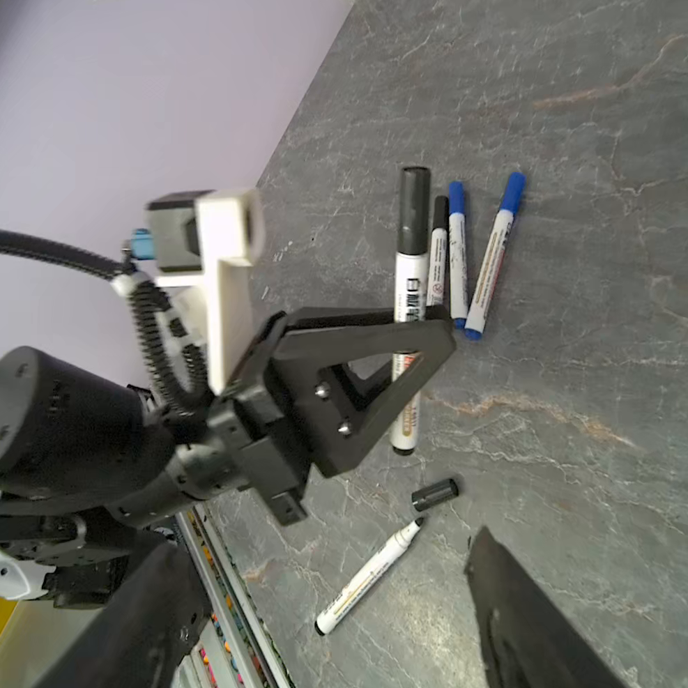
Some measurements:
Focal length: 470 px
Q: Are my fingertips within 36 centimetres of the black cap seen at (415, 179)? Return a boolean.
A: True
Q: Is the white pen seen at (401, 539) on the left or right of the gripper as seen in the photo? Tell me briefly.
A: Right for the white pen seen at (401, 539).
Q: Approach-axis distance from fingertips to the white pen seen at (401, 539), please. Tell me briefly.
A: 18.0 centimetres along the approach axis.
